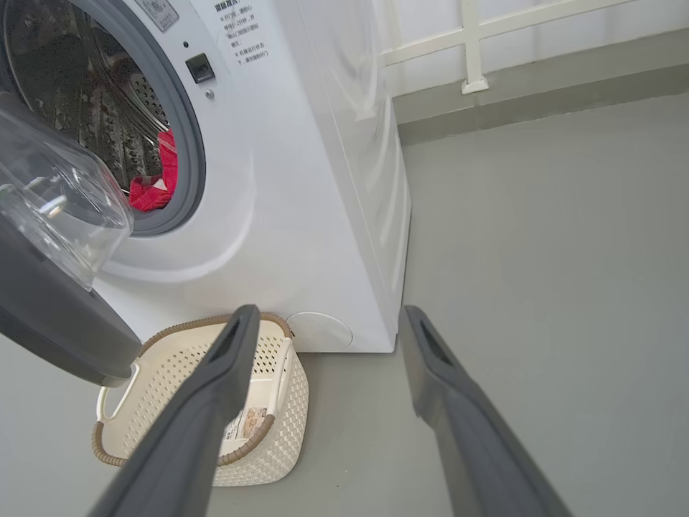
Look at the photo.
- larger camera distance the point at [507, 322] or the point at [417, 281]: the point at [417, 281]
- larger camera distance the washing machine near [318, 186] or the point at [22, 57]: the point at [22, 57]
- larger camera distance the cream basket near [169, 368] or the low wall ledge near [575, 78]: the low wall ledge
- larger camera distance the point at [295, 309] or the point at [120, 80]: the point at [120, 80]
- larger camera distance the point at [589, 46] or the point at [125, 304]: the point at [589, 46]
